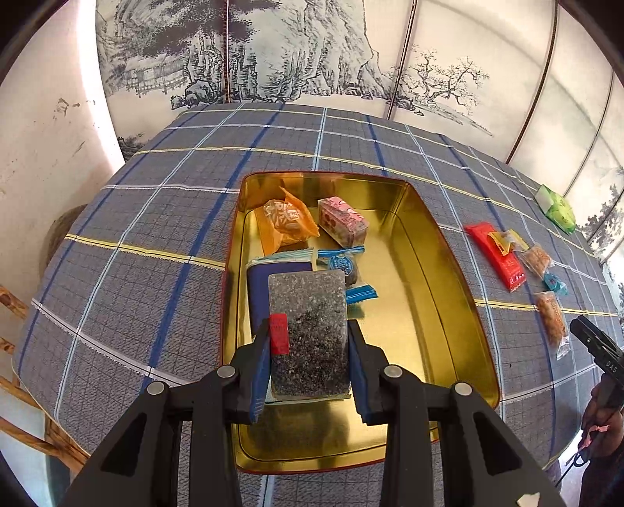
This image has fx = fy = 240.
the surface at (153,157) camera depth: 13 inches
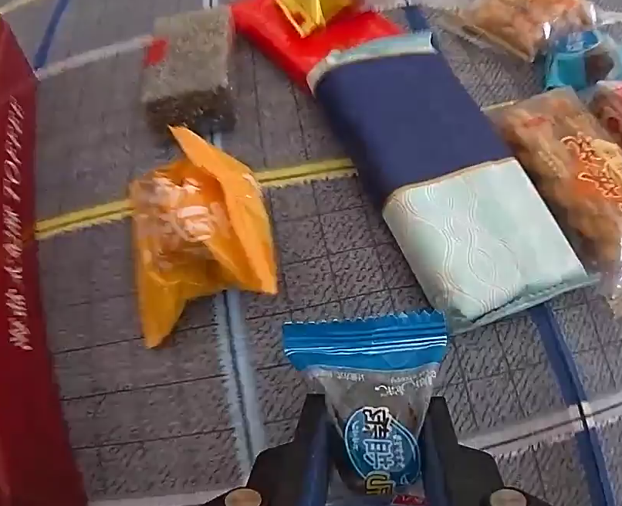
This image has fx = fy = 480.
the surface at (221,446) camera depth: 5 inches
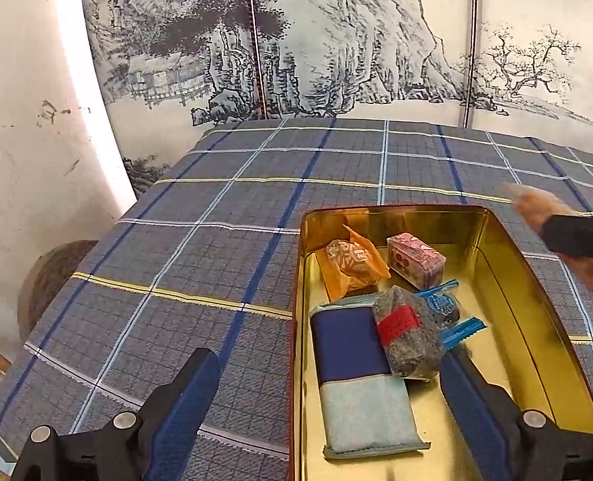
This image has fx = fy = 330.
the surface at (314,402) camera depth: 8 inches
